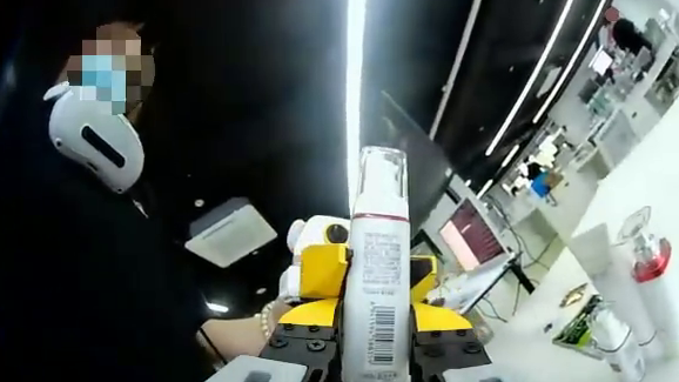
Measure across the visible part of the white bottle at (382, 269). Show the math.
True size ≈ 2.5 cm
Edge pixels: (349, 269), (408, 269)
Size in the image = 408 - 349 = 59 px
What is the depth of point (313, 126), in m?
2.60
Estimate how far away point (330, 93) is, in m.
2.41
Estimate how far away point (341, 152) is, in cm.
315.9
